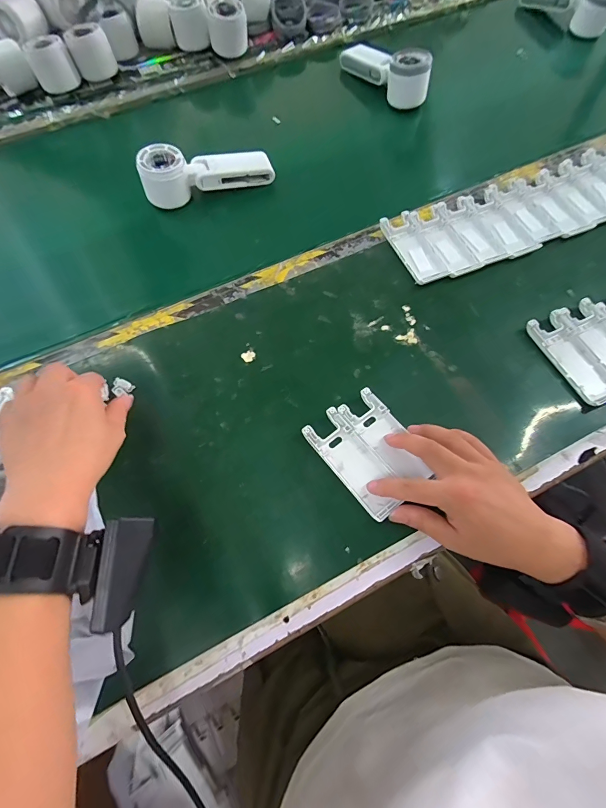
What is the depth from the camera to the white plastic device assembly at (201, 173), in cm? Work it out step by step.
Edges: (142, 187), (267, 155)
Actual span parallel to the image plane ≈ 16.7 cm
Span in the image = √((267 − 142)² + (187 − 155)²) = 129 px
Focal length ≈ 380 px
Depth = focal length × actual span / span in the image = 380 × 16.7 / 129 = 49.2 cm
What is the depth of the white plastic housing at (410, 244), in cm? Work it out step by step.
Edges: (402, 212), (438, 280)
Actual span parallel to the image plane ≈ 9.0 cm
Span in the image = √((438 − 402)² + (280 − 212)²) = 77 px
Depth = focal length × actual span / span in the image = 380 × 9.0 / 77 = 44.4 cm
